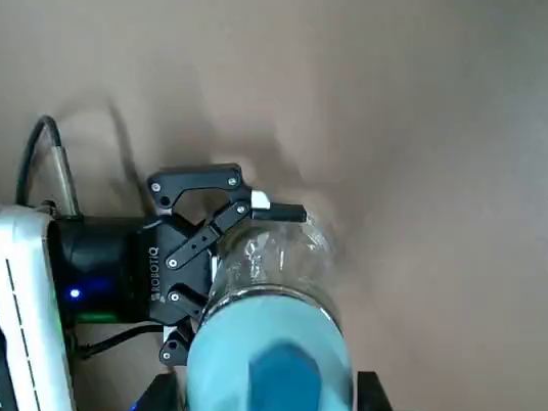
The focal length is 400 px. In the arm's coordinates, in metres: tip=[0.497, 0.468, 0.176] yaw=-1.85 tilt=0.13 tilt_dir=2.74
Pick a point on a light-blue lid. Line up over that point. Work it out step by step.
Light-blue lid: at (269, 397)
Spot straight below the gripper: (269, 383)
Gap right in the image ≈ 0.004 m
Gap up in the image ≈ 0.022 m, ignoring height (the point only appears below the landing spot because of the viewpoint)
Image right, in the arm's axes = (cos(yaw), sin(yaw)) = (cos(-1.85), sin(-1.85)) = (-0.276, -0.961)
Image up, in the arm's axes = (-sin(yaw), cos(yaw)) = (0.961, -0.276)
Move = gap right * image right + gap up * image up = 0.004 * (-0.276, -0.961) + 0.022 * (0.961, -0.276) = (0.020, -0.010) m
New position = tip + move = (0.497, 0.468) + (0.020, -0.010) = (0.517, 0.458) m
Length of the move = sqrt(0.020^2 + (-0.010)^2) = 0.022 m
Lined up before moving (within 0.02 m)? 0.022 >= 0.02, so no
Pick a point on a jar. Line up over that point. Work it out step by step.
Jar: at (275, 259)
Spot straight below the gripper: (269, 383)
Gap right in the image ≈ 0.001 m
Gap up in the image ≈ 0.037 m
Image right, in the arm's axes = (cos(yaw), sin(yaw)) = (cos(-1.85), sin(-1.85)) = (-0.276, -0.961)
Image up, in the arm's axes = (-sin(yaw), cos(yaw)) = (0.961, -0.276)
Move = gap right * image right + gap up * image up = 0.001 * (-0.276, -0.961) + 0.037 * (0.961, -0.276) = (0.035, -0.011) m
New position = tip + move = (0.497, 0.468) + (0.035, -0.011) = (0.532, 0.457) m
Length of the move = sqrt(0.035^2 + (-0.011)^2) = 0.037 m
Lined up before moving (within 0.02 m)? 0.037 >= 0.02, so no
